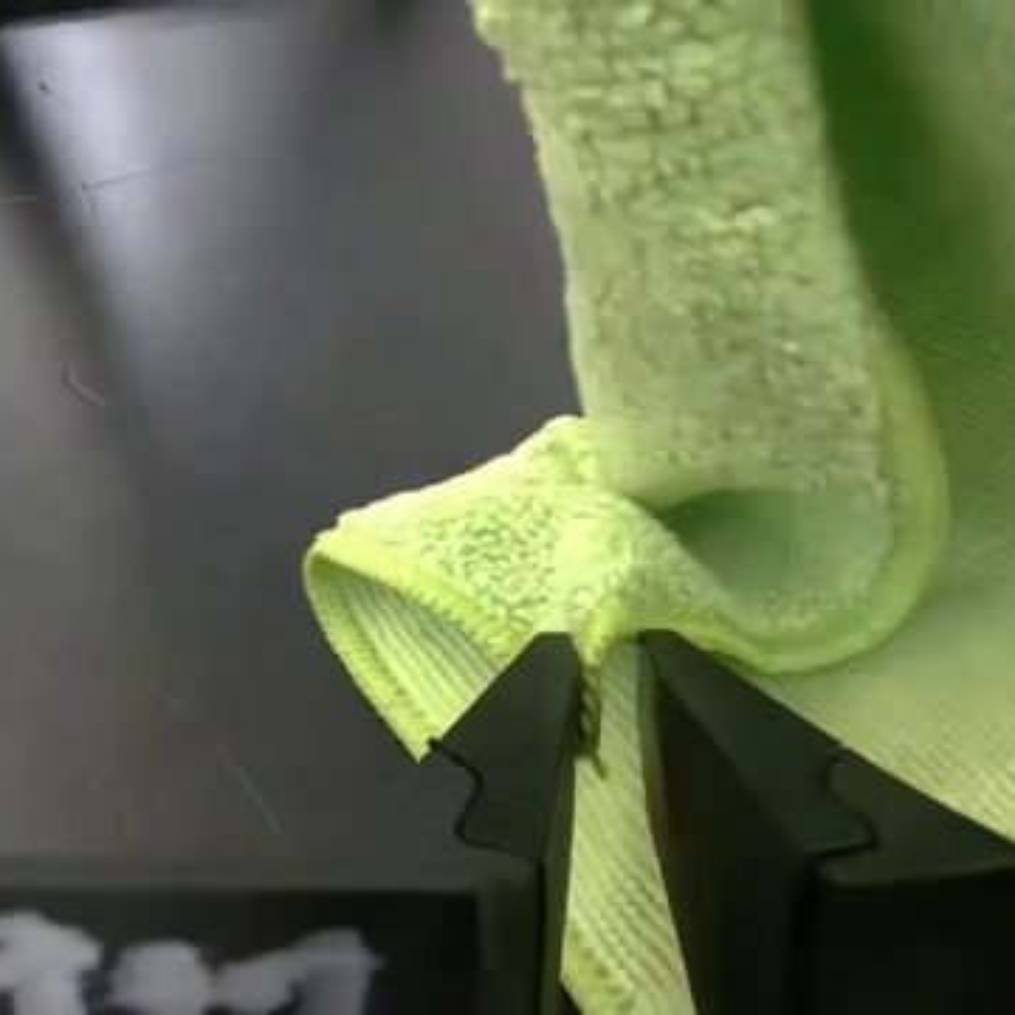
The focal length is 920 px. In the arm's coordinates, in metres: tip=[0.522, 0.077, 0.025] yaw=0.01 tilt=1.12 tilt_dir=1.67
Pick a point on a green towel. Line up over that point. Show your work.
Green towel: at (539, 565)
Where the gripper would land: (602, 668)
Offset right in the picture ≈ -0.006 m
Offset up in the picture ≈ 0.011 m
Picture right, in the arm's axes = (cos(yaw), sin(yaw)) = (cos(0.01), sin(0.01)) = (1.000, 0.010)
Picture up, in the arm's axes = (-sin(yaw), cos(yaw)) = (-0.010, 1.000)
Move = offset right * picture right + offset up * picture up = -0.006 * (1.000, 0.010) + 0.011 * (-0.010, 1.000) = (-0.006, 0.011) m
Target = tip + move = (0.522, 0.077) + (-0.006, 0.011) = (0.516, 0.088) m
Length of the move = sqrt((-0.006)^2 + 0.011^2) = 0.013 m
Lined up before the move (within 0.02 m)? 0.013 < 0.02, so yes
